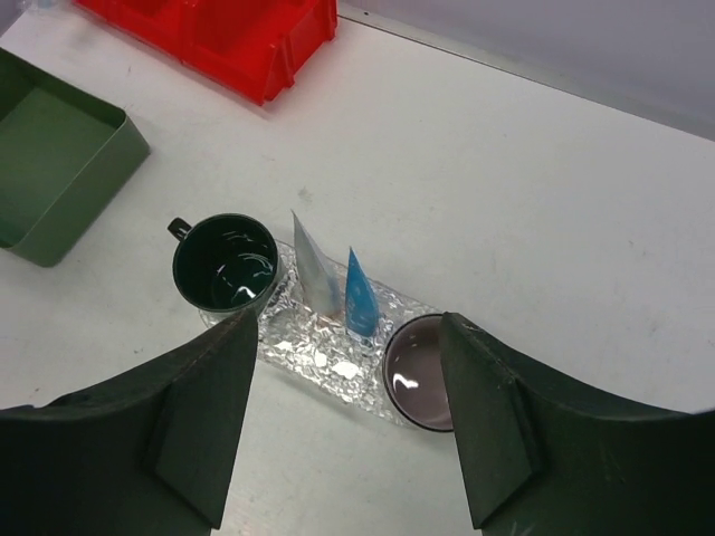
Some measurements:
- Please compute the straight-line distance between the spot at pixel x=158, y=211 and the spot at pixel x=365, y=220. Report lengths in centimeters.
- Close to 23.0 centimeters.
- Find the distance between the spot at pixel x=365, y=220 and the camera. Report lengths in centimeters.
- Estimated at 47.7 centimeters.
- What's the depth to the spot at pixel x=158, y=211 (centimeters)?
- About 48.5 centimeters.
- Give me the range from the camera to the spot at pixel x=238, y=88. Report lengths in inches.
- Maybe 20.2 inches.
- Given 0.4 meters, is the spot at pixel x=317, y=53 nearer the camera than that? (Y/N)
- N
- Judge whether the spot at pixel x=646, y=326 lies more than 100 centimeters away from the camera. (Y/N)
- N
